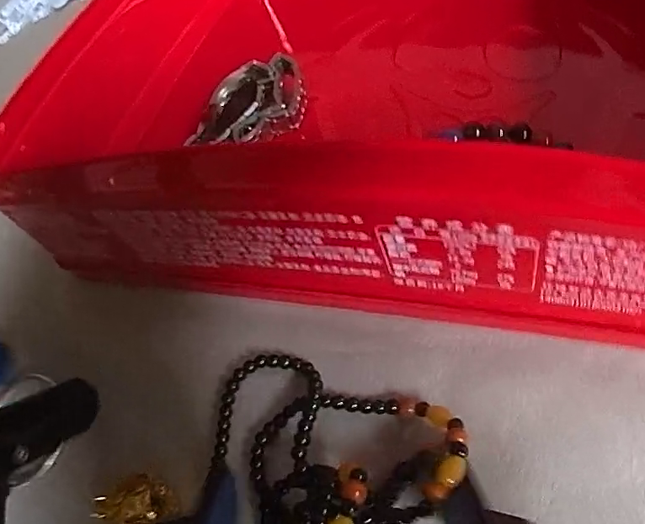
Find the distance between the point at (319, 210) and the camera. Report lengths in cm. 11 cm.
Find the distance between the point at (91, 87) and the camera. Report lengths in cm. 20 cm.
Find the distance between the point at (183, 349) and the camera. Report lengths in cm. 16 cm.
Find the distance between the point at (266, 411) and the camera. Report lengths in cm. 14 cm.
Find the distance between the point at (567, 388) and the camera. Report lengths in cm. 12 cm.
